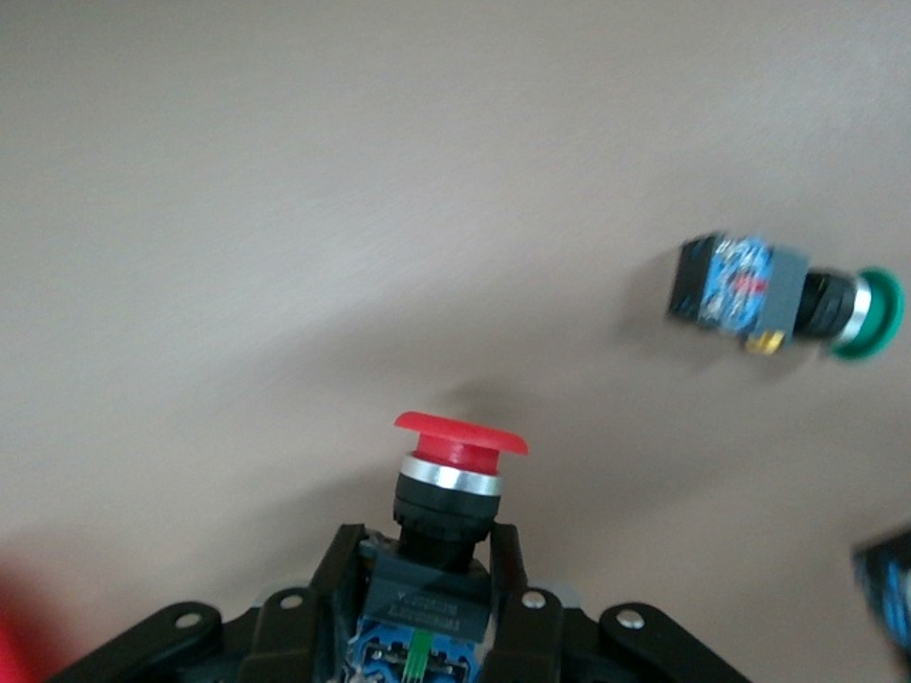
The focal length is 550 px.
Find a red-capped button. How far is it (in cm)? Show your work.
Position in the image: (460, 444)
Edge pixels: (454, 466), (464, 423)
Apparent span = sqrt((464 - 454)**2 + (466 - 423)**2) = 44 px
True span ~ 1.2 cm
Distance from the camera = focal length * true span / apparent span = 550 * 1.2 / 44 = 15.0 cm
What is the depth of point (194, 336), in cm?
21.6
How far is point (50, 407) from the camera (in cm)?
21.3
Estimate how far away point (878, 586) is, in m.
0.24
